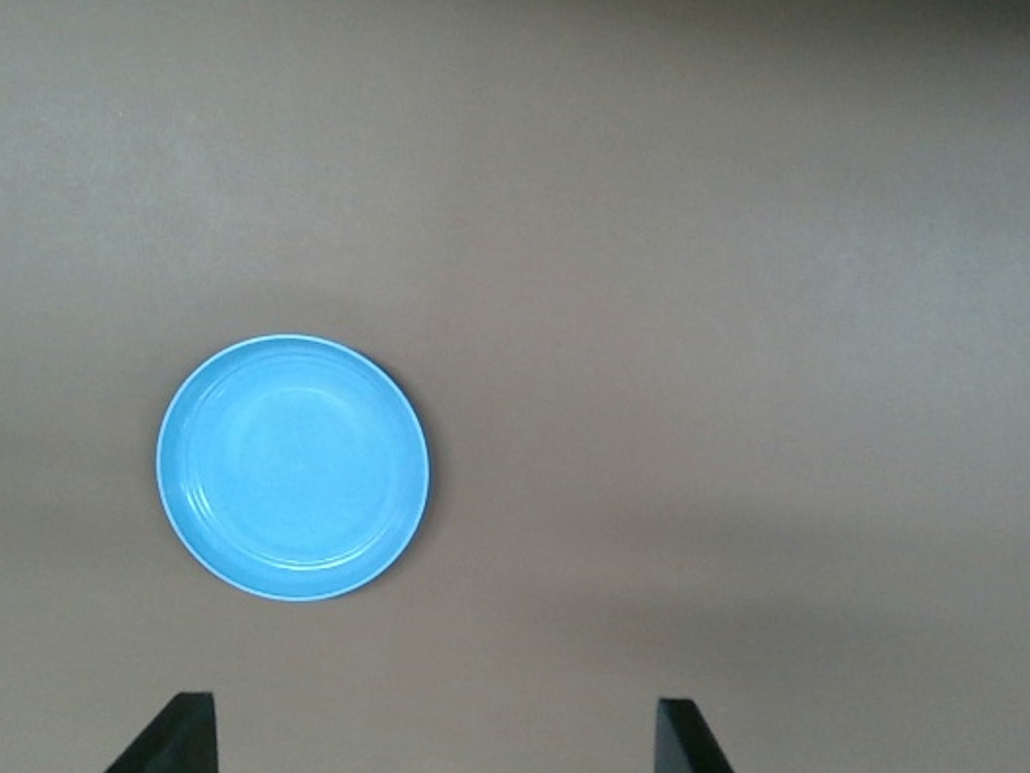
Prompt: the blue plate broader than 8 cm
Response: yes

